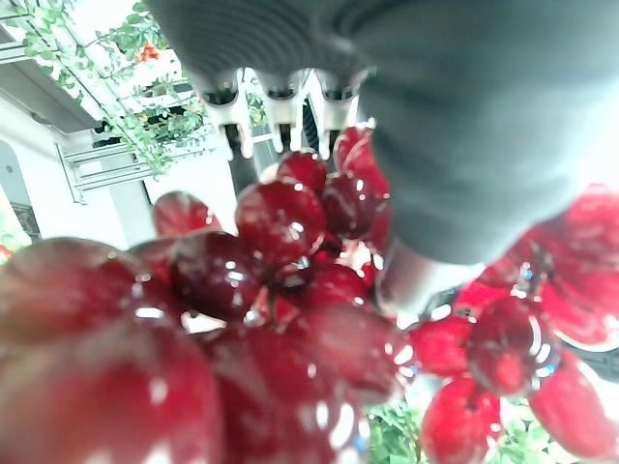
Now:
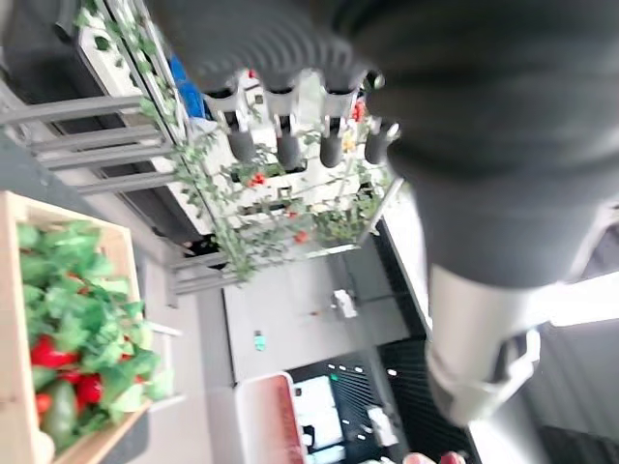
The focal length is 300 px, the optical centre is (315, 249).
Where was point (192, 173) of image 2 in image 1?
[52, 45]
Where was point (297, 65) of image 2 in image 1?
moved
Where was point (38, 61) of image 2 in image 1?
out of view
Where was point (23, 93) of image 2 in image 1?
out of view
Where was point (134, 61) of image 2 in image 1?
out of view
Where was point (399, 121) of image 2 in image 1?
on the gripper
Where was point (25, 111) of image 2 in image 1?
out of view
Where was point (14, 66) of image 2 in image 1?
out of view
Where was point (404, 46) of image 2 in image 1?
on the gripper
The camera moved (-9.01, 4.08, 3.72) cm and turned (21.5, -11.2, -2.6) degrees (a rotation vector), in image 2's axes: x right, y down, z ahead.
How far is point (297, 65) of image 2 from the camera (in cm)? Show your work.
In image 1: it moved, so can't triangulate
Depth ~ 7.4 cm
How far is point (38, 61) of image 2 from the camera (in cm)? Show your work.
In image 1: out of view, so can't triangulate
Depth ~ 97.8 cm
